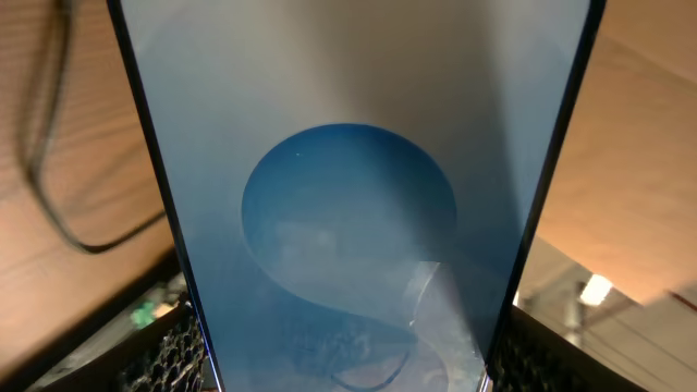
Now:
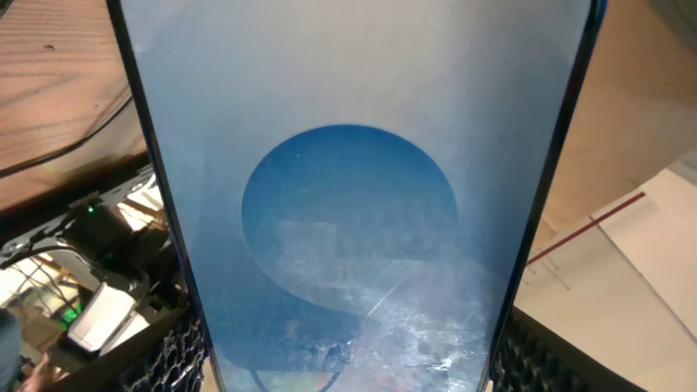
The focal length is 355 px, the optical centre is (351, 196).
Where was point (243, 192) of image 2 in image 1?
moved
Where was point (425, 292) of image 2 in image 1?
moved
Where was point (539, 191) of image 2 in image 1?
on the gripper
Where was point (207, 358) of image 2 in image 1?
moved
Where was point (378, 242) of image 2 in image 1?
moved
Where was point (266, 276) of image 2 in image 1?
moved
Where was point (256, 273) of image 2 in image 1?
moved
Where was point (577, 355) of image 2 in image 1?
on the gripper
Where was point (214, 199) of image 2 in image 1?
moved
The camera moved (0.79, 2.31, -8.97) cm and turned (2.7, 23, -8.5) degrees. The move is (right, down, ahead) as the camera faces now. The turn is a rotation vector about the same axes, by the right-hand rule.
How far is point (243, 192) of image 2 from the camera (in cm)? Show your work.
Match in image 1: it moved, so can't triangulate
Depth by eye: about 7.4 cm
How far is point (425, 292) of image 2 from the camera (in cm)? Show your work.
Match in image 1: it moved, so can't triangulate
Depth by eye: about 8.2 cm
